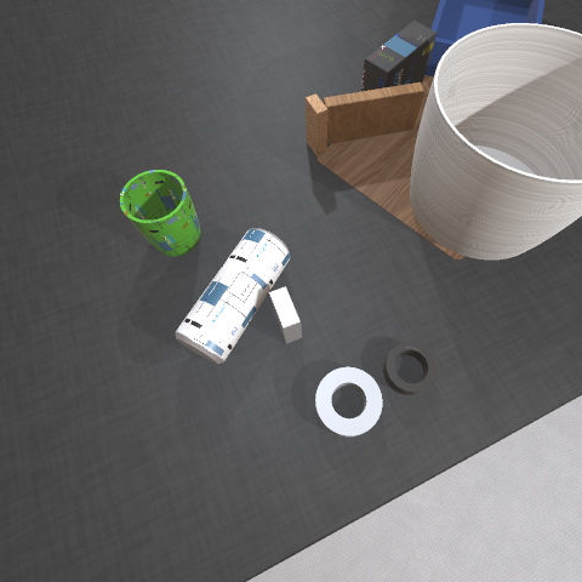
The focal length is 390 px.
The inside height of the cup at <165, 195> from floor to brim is 3 in.
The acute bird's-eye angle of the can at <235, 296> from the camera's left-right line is 60°.
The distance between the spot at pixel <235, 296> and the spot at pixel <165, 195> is 6 in.
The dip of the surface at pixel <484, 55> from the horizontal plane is 89°.
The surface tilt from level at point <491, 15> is 0°.
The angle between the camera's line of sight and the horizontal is 66°.
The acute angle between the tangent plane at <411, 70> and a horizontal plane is 90°.
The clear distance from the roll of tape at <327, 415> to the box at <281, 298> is 2 in.
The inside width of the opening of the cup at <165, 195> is 2 in.
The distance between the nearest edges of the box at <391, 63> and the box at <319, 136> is 3 in.
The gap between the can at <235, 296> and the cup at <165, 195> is 2 in.
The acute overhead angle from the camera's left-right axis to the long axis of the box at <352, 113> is 12°.
